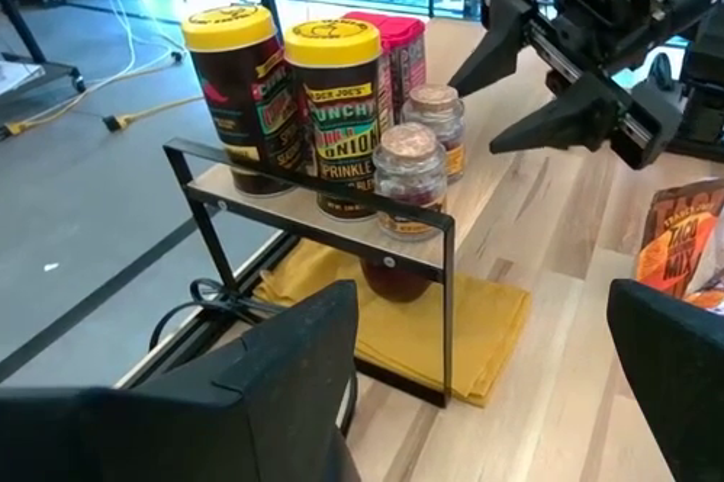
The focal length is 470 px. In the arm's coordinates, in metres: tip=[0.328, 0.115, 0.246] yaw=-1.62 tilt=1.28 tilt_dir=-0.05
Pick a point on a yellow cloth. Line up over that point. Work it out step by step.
Yellow cloth: pixel (401, 334)
Where the gripper would land: below the picture
Error right in the picture ≈ -0.039 m
Error up in the picture ≈ 0.186 m
Picture right, in the arm's axes = (cos(yaw), sin(yaw)) = (cos(-1.62), sin(-1.62)) = (-0.049, -0.999)
Picture up, in the arm's axes = (-sin(yaw), cos(yaw)) = (0.999, -0.049)
Move = error right × picture right + error up × picture up = -0.039 × (-0.049, -0.999) + 0.186 × (0.999, -0.049) = (0.188, 0.030) m
Target = tip + move = (0.328, 0.115) + (0.188, 0.030) = (0.516, 0.145) m
Distance to move = √(0.188² + 0.030²) = 0.190 m
Already lined up (within 0.02 m)? 0.190 ≥ 0.02, so no
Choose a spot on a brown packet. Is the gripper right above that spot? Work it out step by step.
Brown packet: pixel (687, 206)
Where the gripper would land: below the picture
Error right in the picture ≈ 0.196 m
Error up in the picture ≈ 0.239 m
Picture right, in the arm's axes = (cos(yaw), sin(yaw)) = (cos(-1.62), sin(-1.62)) = (-0.049, -0.999)
Picture up, in the arm's axes = (-sin(yaw), cos(yaw)) = (0.999, -0.049)
Move = error right × picture right + error up × picture up = 0.196 × (-0.049, -0.999) + 0.239 × (0.999, -0.049) = (0.229, -0.208) m
Target = tip + move = (0.328, 0.115) + (0.229, -0.208) = (0.557, -0.093) m
Distance to move = √(0.229² + (-0.208)²) = 0.309 m
Lined up (within 0.02 m)? 0.309 ≥ 0.02, so no
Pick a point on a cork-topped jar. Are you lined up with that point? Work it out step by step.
Cork-topped jar: pixel (433, 106)
Where the gripper would land: below the picture
Error right in the picture ≈ -0.010 m
Error up in the picture ≈ 0.195 m
Picture right, in the arm's axes = (cos(yaw), sin(yaw)) = (cos(-1.62), sin(-1.62)) = (-0.049, -0.999)
Picture up, in the arm's axes = (-sin(yaw), cos(yaw)) = (0.999, -0.049)
Move = error right × picture right + error up × picture up = -0.010 × (-0.049, -0.999) + 0.195 × (0.999, -0.049) = (0.195, 0.000) m
Target = tip + move = (0.328, 0.115) + (0.195, 0.000) = (0.523, 0.115) m
Distance to move = √(0.195² + 0.000²) = 0.195 m
Lined up (within 0.02 m)? 0.195 ≥ 0.02, so no
